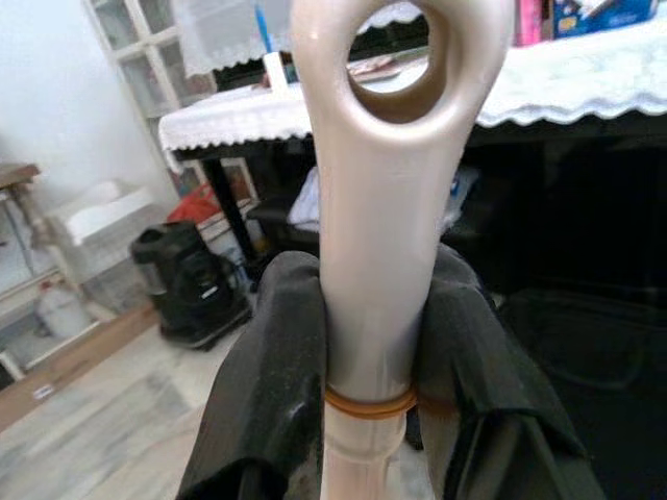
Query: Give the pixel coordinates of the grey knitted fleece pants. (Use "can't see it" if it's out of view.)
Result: can't see it
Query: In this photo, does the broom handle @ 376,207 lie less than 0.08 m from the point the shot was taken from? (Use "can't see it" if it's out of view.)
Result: yes
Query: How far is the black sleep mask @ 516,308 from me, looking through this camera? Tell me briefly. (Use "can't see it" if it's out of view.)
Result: can't see it
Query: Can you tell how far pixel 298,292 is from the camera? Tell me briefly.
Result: The camera is separated from pixel 298,292 by 0.075 m.
